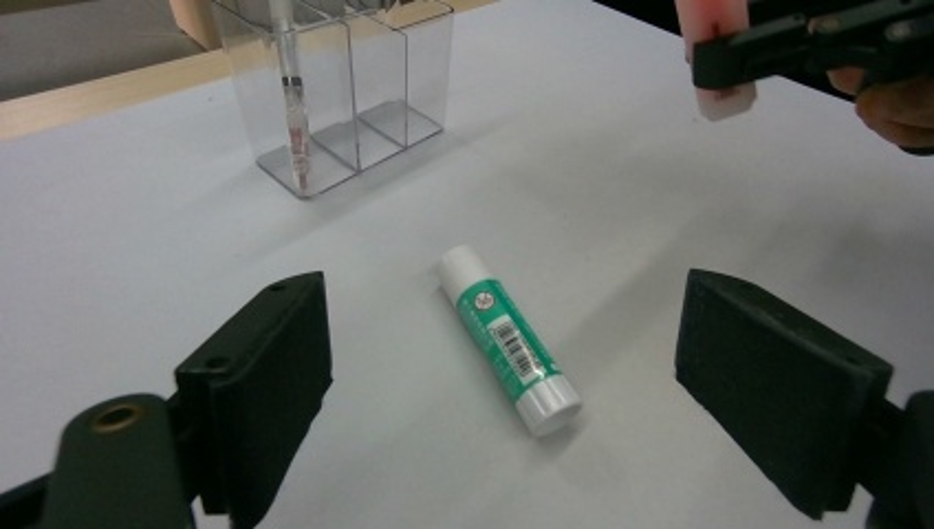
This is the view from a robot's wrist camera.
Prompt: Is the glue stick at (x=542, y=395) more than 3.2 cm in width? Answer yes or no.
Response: no

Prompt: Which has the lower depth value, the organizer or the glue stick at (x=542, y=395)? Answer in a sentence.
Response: Of the organizer and the glue stick at (x=542, y=395), the shallower in depth is the glue stick.

